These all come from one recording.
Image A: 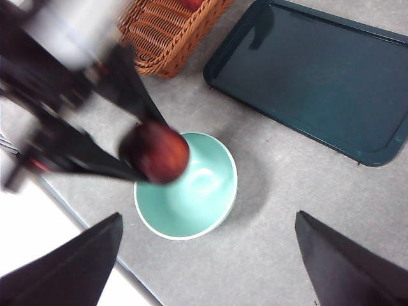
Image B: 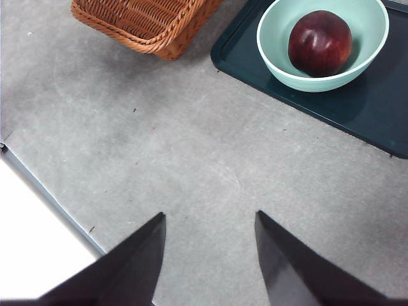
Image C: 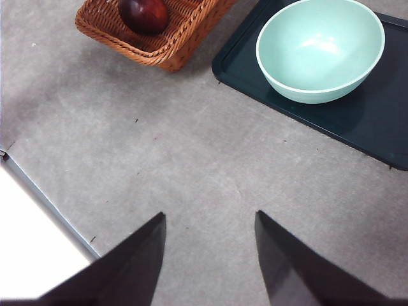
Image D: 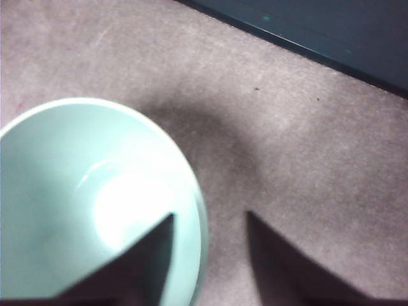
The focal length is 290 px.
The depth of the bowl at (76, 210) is 17.5 cm.
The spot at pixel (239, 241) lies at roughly 16.1 cm from the camera.
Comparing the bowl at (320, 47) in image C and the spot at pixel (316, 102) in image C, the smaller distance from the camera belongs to the spot at pixel (316, 102) in image C.
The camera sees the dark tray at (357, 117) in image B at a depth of 29.6 cm.
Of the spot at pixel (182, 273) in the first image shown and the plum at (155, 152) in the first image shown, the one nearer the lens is the plum at (155, 152) in the first image shown.
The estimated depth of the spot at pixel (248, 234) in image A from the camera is 32.6 cm.
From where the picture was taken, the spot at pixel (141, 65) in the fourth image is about 18.4 cm away.
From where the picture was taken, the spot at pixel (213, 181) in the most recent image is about 16.7 cm away.
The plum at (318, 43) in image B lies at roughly 27.7 cm from the camera.
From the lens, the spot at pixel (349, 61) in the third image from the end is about 31.2 cm away.
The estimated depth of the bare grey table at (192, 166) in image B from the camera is 33.1 cm.
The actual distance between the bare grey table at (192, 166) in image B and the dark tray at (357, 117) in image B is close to 18.2 cm.
